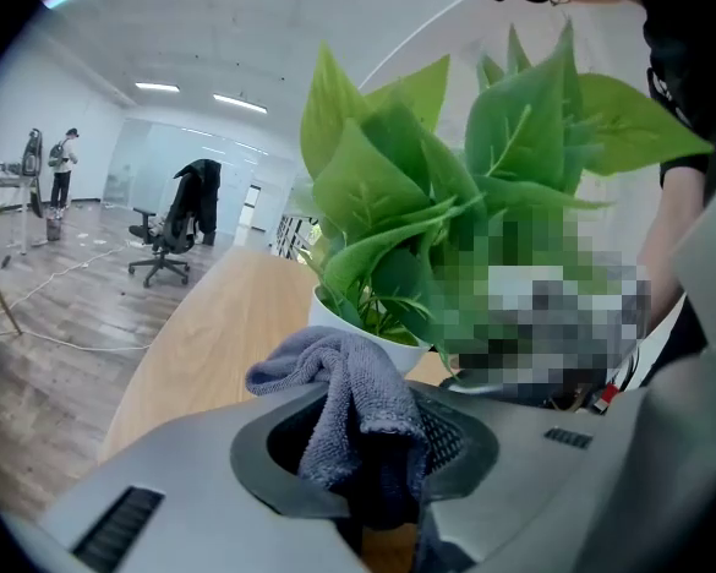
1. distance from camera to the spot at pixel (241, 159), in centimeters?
About 339.7 centimeters.
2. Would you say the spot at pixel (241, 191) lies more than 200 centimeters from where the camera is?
Yes
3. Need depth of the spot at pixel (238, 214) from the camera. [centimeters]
Around 378.7 centimeters.
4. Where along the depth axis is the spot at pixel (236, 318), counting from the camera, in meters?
It's roughly 0.246 meters from the lens.
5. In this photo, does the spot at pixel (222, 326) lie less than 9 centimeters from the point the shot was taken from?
No
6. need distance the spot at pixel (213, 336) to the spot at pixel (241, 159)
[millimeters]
Approximately 5044 millimeters.
